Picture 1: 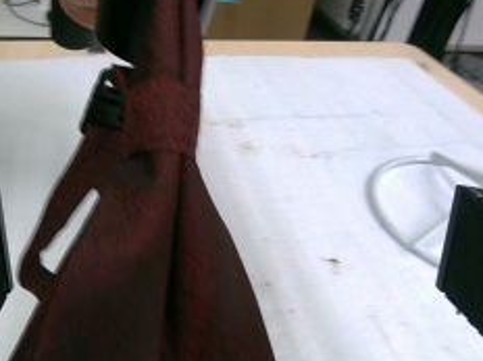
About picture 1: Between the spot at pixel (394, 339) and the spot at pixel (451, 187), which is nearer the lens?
spot at pixel (394, 339)

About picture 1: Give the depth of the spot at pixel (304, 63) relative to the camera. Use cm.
54.5

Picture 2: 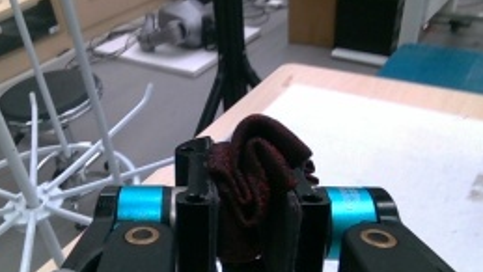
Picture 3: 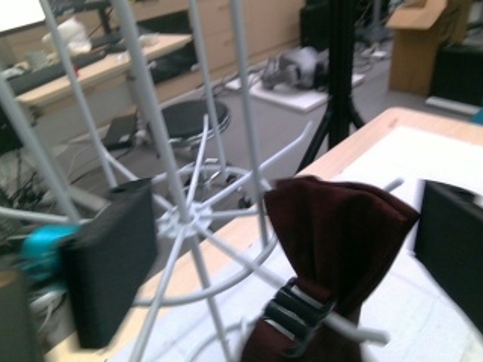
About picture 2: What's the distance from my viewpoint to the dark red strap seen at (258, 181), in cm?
10.0

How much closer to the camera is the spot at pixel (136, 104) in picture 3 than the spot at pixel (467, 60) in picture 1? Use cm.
80.8

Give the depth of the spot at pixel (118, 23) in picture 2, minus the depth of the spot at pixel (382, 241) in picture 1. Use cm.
274.8

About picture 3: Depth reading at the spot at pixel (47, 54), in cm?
146.1

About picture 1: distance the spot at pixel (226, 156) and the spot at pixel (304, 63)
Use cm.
22.8

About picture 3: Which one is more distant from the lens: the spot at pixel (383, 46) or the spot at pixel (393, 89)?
spot at pixel (383, 46)

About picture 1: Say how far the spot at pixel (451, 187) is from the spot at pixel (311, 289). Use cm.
17.6

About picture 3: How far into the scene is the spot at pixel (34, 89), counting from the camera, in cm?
118.0

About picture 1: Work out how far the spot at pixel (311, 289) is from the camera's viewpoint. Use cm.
27.5

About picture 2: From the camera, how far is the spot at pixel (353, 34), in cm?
228.0

